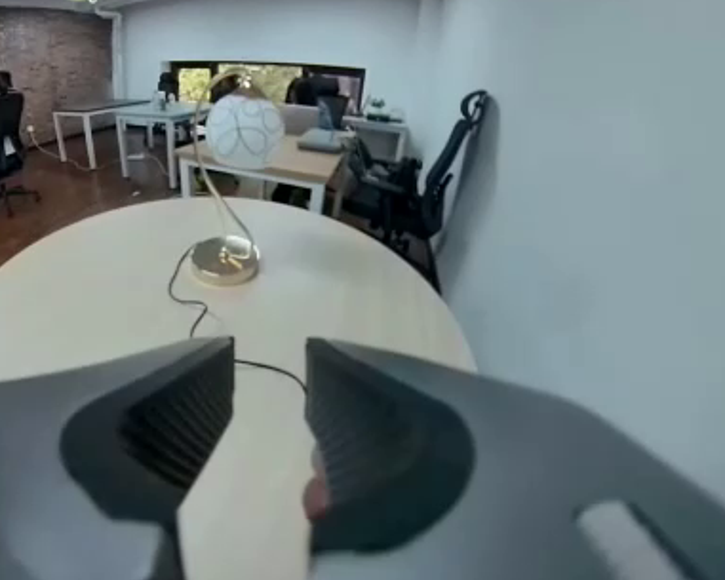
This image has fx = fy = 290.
<question>Quick one: the point at 96,90 or the lamp at 242,134, which is farther out from the camera? Answer in a sentence.</question>
<answer>Between the lamp at 242,134 and the point at 96,90, the more distant from the lens is the point at 96,90.</answer>
<question>Tell me how far into the scene the point at 381,132 sits, measured from the camera. Give it in metres. Answer in a sentence.</question>
<answer>The distance from the camera to the point at 381,132 is 2.95 metres.</answer>
<question>Depth to the point at 132,316, please. Give it in metres. Answer in a sentence.</question>
<answer>The depth of the point at 132,316 is 0.40 metres.</answer>
<question>What depth does the camera see the point at 94,97 at in metres? Answer in a sentence.</question>
<answer>The point at 94,97 appears at a camera distance of 2.84 metres.</answer>
